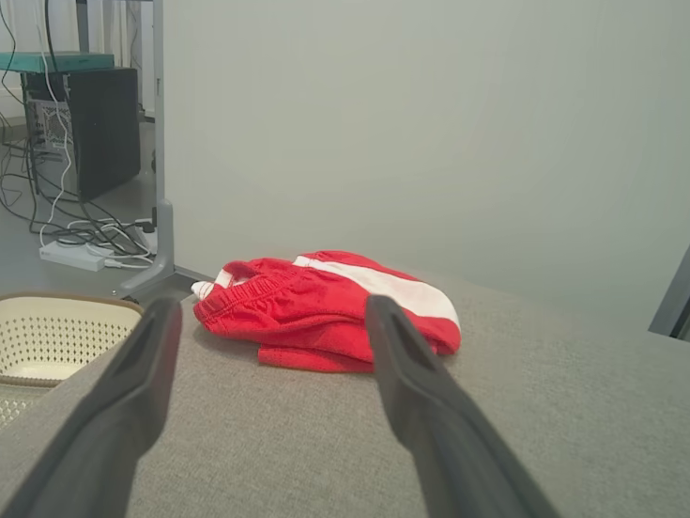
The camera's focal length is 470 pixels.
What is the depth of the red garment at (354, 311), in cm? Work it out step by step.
Actual size ≈ 20.7 cm
Endpoints: (194, 311), (454, 311)
Size in pixels = 454 - 194 = 260 px
Depth = focal length * actual size / size in pixels = 470 * 20.7 / 260 = 37.4 cm
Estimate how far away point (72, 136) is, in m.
1.333
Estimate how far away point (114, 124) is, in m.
1.536
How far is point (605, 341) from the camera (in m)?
0.398
